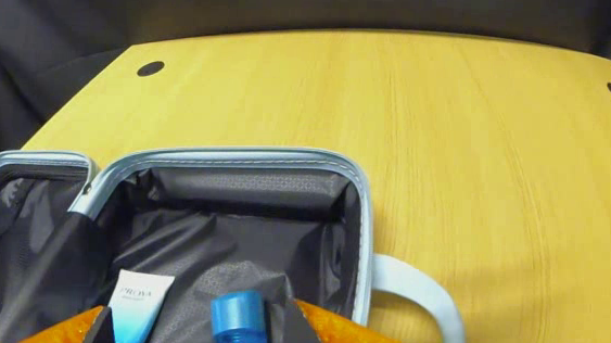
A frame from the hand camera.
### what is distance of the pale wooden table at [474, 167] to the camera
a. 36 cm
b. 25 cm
a

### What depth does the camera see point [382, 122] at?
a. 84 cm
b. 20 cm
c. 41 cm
c

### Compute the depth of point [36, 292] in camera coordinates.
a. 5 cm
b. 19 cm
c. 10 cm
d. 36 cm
b

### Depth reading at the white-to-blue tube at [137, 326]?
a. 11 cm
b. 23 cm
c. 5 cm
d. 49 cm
b

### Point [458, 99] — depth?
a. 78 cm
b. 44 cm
b

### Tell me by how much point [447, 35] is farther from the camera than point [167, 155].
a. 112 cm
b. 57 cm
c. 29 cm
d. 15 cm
c

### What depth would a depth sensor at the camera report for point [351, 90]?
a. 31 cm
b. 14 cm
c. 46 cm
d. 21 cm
c

